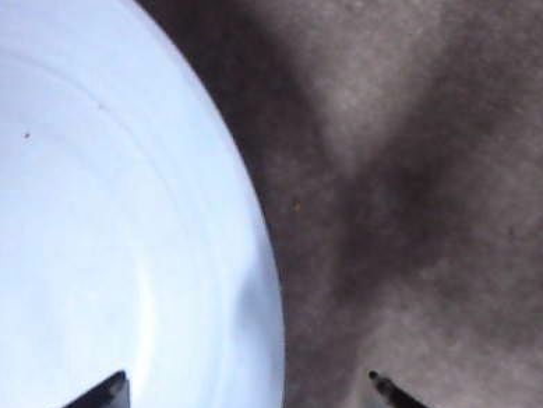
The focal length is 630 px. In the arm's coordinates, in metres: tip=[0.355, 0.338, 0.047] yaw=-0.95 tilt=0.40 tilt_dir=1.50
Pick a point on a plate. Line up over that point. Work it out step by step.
Plate: at (31, 220)
Going straight down, the gripper lands at: (262, 380)
Gap right in the picture ≈ -0.073 m
Gap up in the picture ≈ 0.032 m
Picture right, in the arm's axes = (cos(yaw), sin(yaw)) = (cos(-0.95), sin(-0.95)) = (0.582, -0.813)
Picture up, in the arm's axes = (-sin(yaw), cos(yaw)) = (0.813, 0.582)
Move = gap right × picture right + gap up × picture up = -0.073 × (0.582, -0.813) + 0.032 × (0.813, 0.582) = (-0.016, 0.078) m
Target = tip + move = (0.355, 0.338) + (-0.016, 0.078) = (0.339, 0.416) m
Distance to move = √((-0.016)² + 0.078²) = 0.080 m
Lined up already (within 0.02 m)? 0.080 ≥ 0.02, so no
